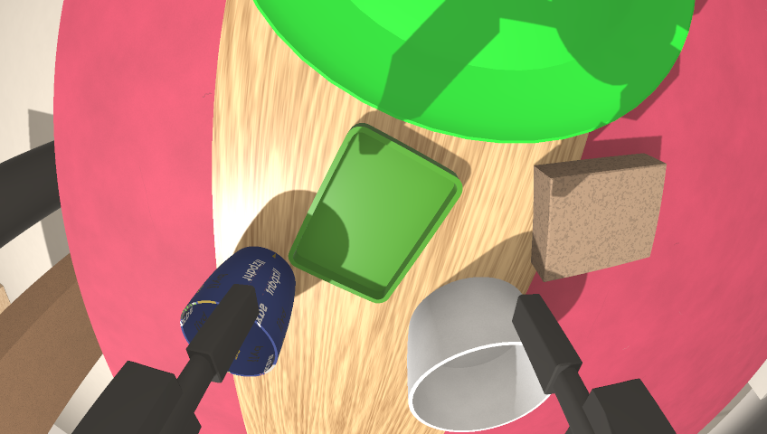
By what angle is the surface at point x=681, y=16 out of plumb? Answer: 60°.
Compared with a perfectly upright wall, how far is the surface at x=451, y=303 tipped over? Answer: 3°.
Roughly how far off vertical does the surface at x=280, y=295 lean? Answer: 3°.
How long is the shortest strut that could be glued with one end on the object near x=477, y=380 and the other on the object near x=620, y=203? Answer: 1.8cm.
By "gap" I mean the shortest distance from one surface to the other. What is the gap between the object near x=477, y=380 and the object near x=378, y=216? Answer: 2.2cm.
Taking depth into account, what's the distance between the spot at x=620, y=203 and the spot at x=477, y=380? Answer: 15.5cm.
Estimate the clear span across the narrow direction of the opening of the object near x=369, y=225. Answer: 5.8cm.
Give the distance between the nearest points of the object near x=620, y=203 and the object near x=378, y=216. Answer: 4.2cm.
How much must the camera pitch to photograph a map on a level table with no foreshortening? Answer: 25°.
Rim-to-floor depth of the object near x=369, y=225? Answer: 0.8cm.
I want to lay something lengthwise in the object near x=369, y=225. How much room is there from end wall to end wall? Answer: 8.3cm.
